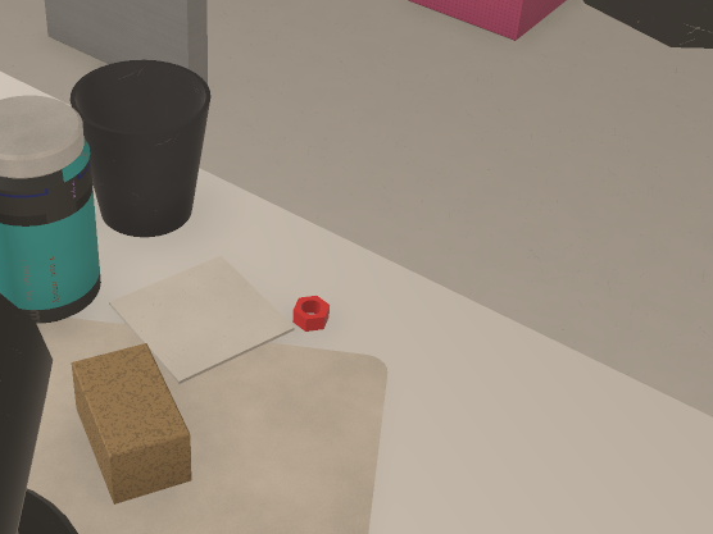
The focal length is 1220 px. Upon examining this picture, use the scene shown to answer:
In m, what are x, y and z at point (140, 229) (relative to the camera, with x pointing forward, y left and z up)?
(0.764, 0.136, 0.023)

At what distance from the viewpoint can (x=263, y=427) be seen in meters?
0.653

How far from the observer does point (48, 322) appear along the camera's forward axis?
2.278 feet

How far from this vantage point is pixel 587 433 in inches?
26.30

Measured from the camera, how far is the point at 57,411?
0.651 m

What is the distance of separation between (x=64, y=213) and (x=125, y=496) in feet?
0.515

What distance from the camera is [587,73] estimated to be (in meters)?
2.639

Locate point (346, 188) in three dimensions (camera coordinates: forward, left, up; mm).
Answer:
(2259, 18, 145)

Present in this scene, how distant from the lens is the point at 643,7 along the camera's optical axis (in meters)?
0.250

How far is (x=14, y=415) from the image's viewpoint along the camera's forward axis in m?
0.460

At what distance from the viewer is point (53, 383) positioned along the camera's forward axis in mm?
666

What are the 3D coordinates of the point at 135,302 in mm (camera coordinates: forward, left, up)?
(717, 131, -21)

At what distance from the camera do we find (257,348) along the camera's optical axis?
698 millimetres

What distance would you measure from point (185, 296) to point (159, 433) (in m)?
0.144
